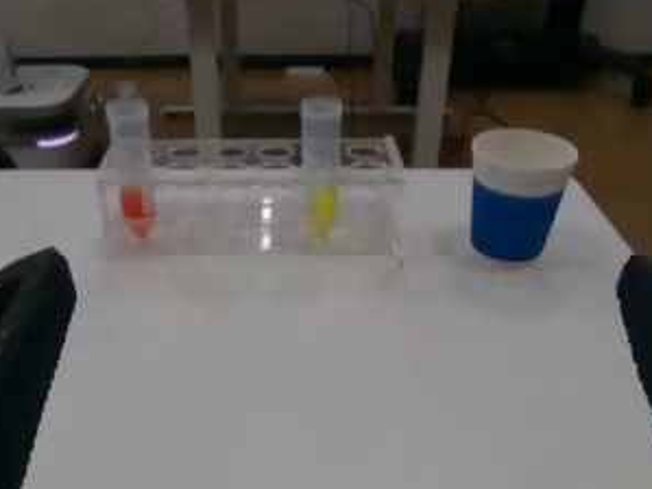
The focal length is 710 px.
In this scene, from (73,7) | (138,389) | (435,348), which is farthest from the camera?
(73,7)

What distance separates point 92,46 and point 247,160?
3218mm

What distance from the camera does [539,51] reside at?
3230 millimetres

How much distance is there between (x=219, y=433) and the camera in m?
0.42

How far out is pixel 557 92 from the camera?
3.23m

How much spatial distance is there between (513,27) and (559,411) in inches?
125.03

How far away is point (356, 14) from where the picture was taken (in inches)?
138.46

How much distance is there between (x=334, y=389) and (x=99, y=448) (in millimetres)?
150

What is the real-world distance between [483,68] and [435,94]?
1.45 m

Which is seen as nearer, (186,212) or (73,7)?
(186,212)

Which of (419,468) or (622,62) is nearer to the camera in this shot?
(419,468)

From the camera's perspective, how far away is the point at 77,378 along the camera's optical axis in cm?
45.3

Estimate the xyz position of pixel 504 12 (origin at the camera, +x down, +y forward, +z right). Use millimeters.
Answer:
(-1044, 3347, 805)

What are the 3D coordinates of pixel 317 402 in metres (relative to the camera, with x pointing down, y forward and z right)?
(0.100, 0.442, -0.006)

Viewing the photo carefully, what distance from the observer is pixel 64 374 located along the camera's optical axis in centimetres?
45.6

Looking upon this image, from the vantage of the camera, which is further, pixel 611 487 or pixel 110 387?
pixel 110 387

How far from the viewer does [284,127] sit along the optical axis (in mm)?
2827

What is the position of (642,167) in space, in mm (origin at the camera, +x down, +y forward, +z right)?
(-264, 2555, 1103)

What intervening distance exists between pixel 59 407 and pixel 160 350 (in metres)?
0.08

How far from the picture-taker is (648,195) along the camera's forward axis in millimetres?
2362

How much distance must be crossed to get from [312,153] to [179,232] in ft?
0.43

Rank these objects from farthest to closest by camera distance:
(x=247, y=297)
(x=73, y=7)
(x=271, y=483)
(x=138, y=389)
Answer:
(x=73, y=7)
(x=247, y=297)
(x=138, y=389)
(x=271, y=483)

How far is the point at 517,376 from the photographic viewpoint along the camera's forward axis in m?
0.47
